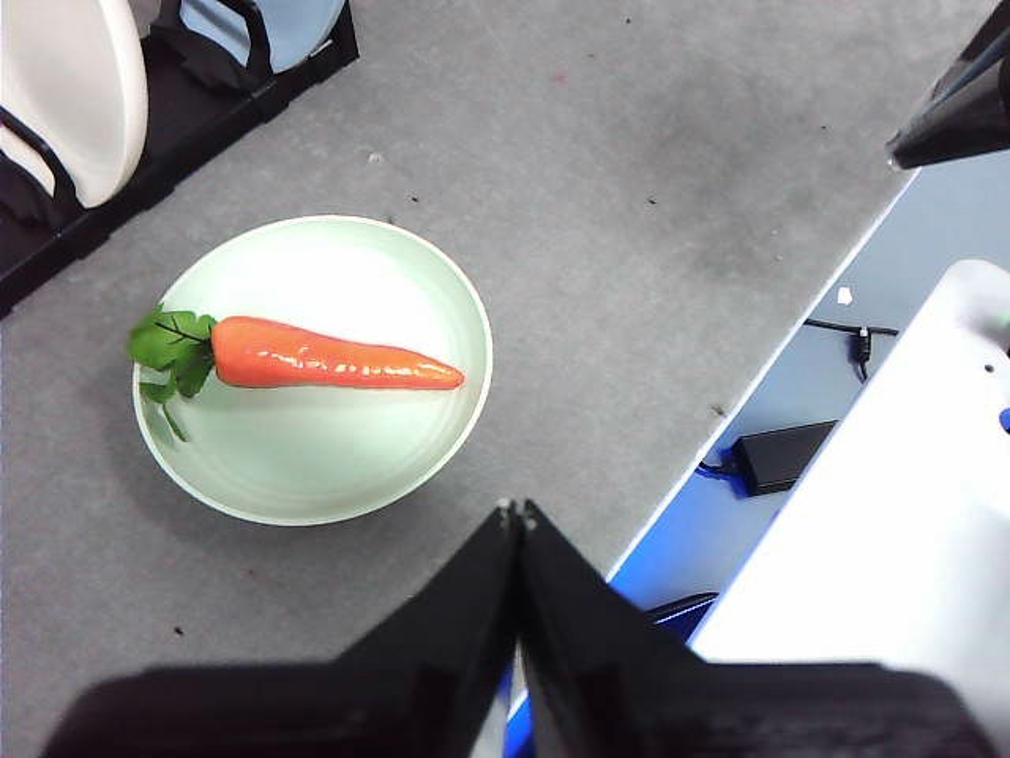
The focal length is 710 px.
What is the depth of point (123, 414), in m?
0.420
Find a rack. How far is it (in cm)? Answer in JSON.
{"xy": [209, 98], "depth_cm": 51.2}
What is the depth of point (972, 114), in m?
0.222
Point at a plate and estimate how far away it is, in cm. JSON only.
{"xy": [289, 457], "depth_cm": 41.0}
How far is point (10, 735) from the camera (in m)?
0.342
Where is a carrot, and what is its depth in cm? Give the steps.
Location: (258, 351)
Edge pixels: (213, 350), (421, 354)
Span in the image = √((421 - 213)² + (354 - 350)²) = 208 px
Physical span ≈ 11.5 cm
Distance = focal length · physical span / span in the image = 710 · 11.5 / 208 = 39.3 cm
